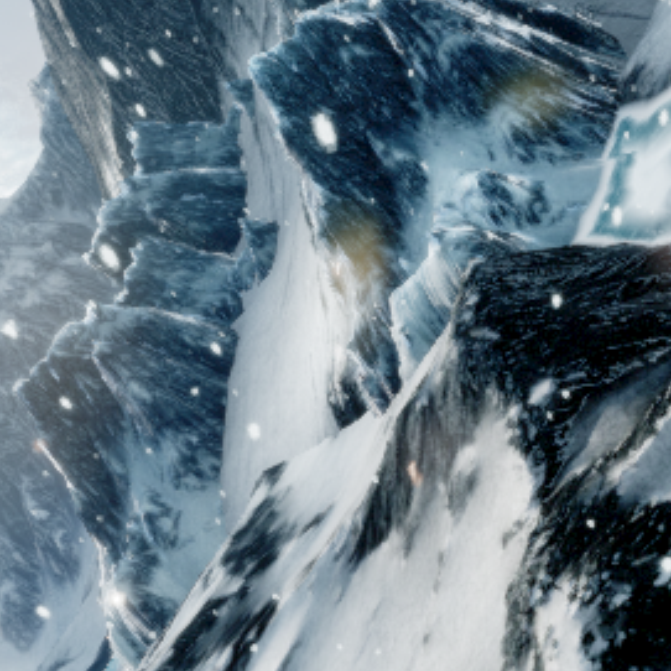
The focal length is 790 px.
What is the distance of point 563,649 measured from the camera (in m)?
3.80

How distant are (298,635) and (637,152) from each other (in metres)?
7.76

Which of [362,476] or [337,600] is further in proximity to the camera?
[362,476]

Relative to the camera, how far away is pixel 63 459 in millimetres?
26355

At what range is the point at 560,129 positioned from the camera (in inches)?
490

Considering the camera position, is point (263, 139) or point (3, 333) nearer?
point (263, 139)

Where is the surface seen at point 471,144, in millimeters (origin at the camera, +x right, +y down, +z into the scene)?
(2423, -3408, 13581)

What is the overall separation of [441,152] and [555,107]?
2335 mm

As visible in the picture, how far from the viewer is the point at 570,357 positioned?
628 centimetres

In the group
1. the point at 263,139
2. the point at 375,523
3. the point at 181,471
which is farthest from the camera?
the point at 263,139

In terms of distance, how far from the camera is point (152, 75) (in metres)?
36.6

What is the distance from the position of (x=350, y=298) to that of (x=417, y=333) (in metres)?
4.00

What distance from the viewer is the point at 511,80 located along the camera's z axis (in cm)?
1335

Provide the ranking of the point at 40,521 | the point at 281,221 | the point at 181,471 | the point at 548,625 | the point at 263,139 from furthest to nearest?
the point at 40,521, the point at 263,139, the point at 281,221, the point at 181,471, the point at 548,625

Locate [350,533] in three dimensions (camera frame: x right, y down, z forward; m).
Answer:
(0.26, 2.29, 9.86)

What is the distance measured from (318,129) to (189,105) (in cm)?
2108

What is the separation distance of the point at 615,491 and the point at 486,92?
34.4 feet

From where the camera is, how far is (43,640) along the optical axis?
6693 centimetres

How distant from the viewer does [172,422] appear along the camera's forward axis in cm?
2397

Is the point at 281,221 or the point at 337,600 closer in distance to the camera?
the point at 337,600

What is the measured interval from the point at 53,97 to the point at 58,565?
3953cm

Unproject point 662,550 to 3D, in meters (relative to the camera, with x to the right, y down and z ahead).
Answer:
(1.57, 1.03, 3.70)

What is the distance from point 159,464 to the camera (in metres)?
24.1
